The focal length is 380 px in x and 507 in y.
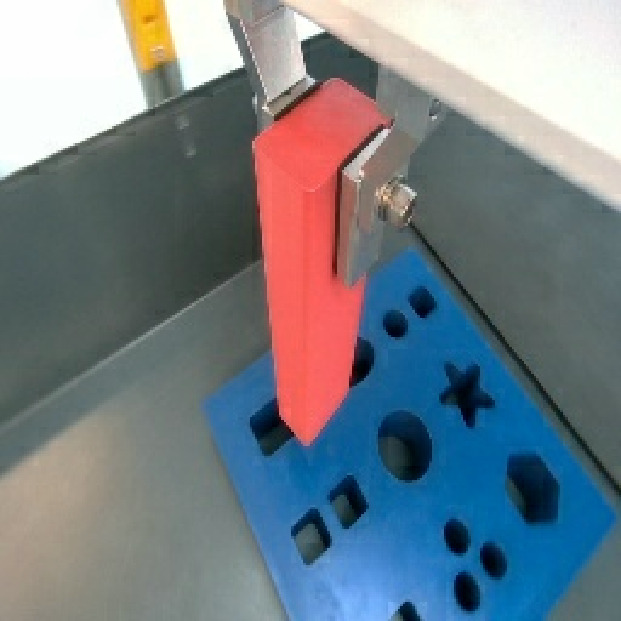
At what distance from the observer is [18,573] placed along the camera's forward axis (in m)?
0.30

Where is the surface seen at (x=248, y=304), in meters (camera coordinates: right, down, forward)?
(-0.059, -0.005, 0.406)

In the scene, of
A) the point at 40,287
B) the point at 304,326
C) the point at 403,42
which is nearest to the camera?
the point at 403,42

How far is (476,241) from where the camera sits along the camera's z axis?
1.324ft

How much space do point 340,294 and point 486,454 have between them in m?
0.21

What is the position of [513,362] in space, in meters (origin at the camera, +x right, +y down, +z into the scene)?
(0.213, 0.040, 0.383)

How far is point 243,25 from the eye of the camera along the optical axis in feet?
0.35

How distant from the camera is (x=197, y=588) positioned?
29.8 cm

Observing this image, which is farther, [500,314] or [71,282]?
[500,314]

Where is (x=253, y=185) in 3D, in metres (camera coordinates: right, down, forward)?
(-0.051, -0.095, 0.386)

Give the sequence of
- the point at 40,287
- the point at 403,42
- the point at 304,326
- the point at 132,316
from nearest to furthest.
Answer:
the point at 403,42 < the point at 304,326 < the point at 40,287 < the point at 132,316

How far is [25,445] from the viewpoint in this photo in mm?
339

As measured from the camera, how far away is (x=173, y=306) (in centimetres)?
39.3

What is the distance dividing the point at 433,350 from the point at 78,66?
396 mm

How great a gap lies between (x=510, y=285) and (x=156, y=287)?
0.36 m

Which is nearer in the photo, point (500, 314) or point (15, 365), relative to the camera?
point (15, 365)

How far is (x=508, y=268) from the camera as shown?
385mm

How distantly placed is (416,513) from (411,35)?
26.1 centimetres

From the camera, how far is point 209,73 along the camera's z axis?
35.0cm

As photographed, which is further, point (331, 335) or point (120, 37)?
point (120, 37)

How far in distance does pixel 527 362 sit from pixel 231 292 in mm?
309

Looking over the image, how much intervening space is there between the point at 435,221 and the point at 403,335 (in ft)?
0.44

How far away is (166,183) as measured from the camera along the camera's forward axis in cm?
33.4
